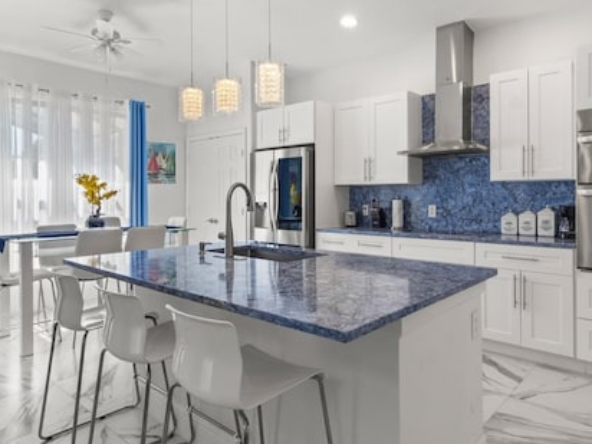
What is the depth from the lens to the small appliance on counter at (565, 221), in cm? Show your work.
Edges: (565, 204), (566, 239)
Real span across the view ≈ 27.3 cm
Apparent span = √((566 − 565)² + (239 − 204)²) = 35 px
Focal length ≈ 440 px
Distance from the camera = focal length × real span ÷ apparent span = 440 × 27.3 ÷ 35 = 343.2 cm
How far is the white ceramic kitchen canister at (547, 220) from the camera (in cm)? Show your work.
Edges: (546, 207), (547, 237)
Real span across the view ≈ 23.4 cm
Apparent span = √((547 − 546)² + (237 − 207)²) = 30 px
Distance from the camera = focal length × real span ÷ apparent span = 440 × 23.4 ÷ 30 = 343.2 cm
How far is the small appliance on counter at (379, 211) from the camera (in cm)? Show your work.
Edges: (376, 198), (378, 228)
Real span across the view ≈ 31.6 cm
Apparent span = √((378 − 376)² + (228 − 198)²) = 30 px
Distance from the camera = focal length × real span ÷ apparent span = 440 × 31.6 ÷ 30 = 463.5 cm
